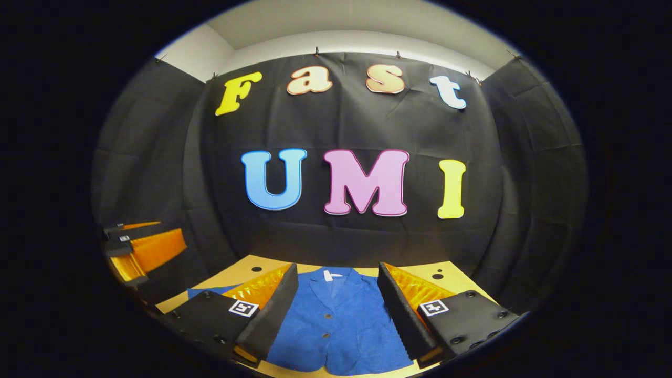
Tell me the distance from the viewpoint to the surface at column 358, row 136. Measure in meters. Round it. Leave out the unit.
=> 0.67
Tell me the distance from the viewpoint to the table near column 247, row 275. Measure in meters. Round it. Leave out the unit.
=> 0.59
Tell me the distance from the viewpoint to the surface at column 295, row 258. Measure in meters. Round it. Leave out the unit.
=> 0.78
Tell me the distance from the viewpoint to the surface at column 244, row 234. Measure in meters. Round it. Leave out the unit.
=> 0.78
